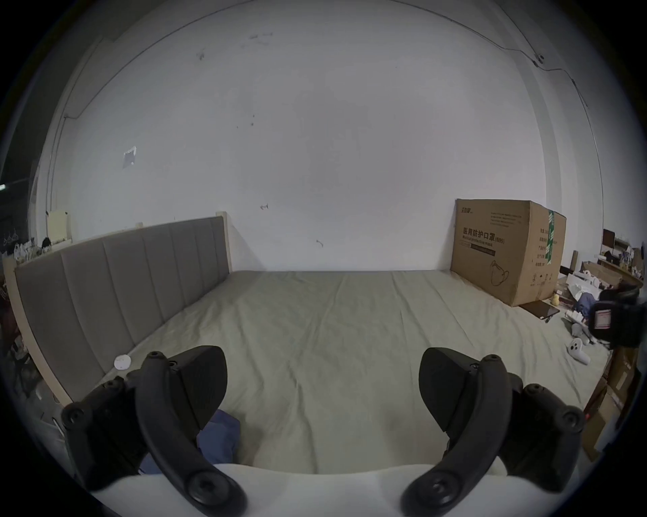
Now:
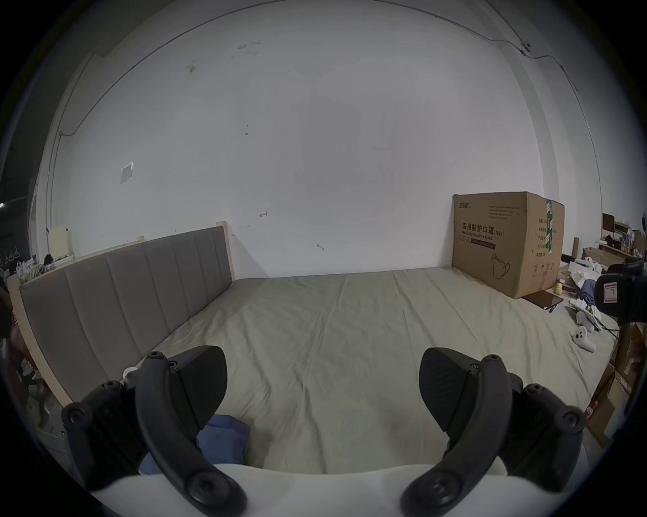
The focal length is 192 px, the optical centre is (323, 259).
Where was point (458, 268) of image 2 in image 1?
[457, 272]
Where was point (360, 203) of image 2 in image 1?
[362, 201]
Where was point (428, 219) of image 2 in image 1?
[429, 222]
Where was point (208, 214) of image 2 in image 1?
[209, 204]
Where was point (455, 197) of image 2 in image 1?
[458, 201]
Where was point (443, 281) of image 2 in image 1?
[441, 284]
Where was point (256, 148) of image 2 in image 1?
[260, 140]
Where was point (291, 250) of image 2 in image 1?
[290, 245]
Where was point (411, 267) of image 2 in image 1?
[409, 268]
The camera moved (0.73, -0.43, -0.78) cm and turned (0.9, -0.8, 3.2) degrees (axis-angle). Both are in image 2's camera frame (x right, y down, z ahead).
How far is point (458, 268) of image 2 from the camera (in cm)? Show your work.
Match in image 1: (457, 272)
Lens distortion: too large to triangulate
Depth by eye ≈ 109.9 cm
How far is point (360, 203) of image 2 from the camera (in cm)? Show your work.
Match in image 1: (362, 201)
Lens distortion: small
Without the rotation = (362, 201) rotated by (-0.9, 0.8, -3.2) degrees = (361, 202)
Shift in x = 361 − 360 = 1 px, too small to triangulate
Depth by eye ≈ 109.9 cm
